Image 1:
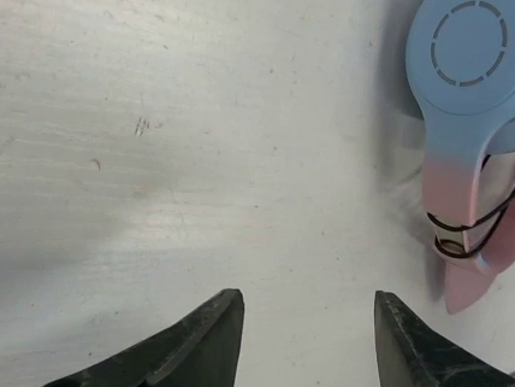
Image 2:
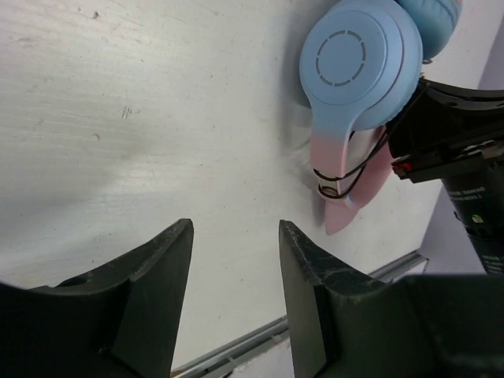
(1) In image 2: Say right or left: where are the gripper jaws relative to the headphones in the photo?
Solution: Left.
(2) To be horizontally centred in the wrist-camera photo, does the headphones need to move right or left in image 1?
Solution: Left.
